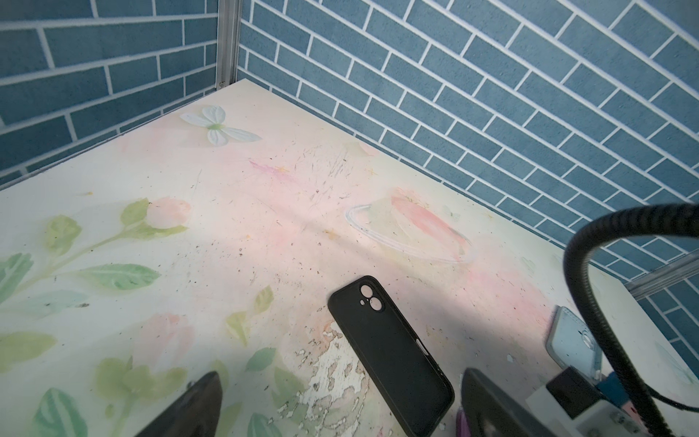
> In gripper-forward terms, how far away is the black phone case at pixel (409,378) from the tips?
It's 10.4 cm.
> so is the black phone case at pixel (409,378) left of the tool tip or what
no
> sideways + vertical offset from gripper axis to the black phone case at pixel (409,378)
The gripper should go 7.4 cm to the right and 14.7 cm down.
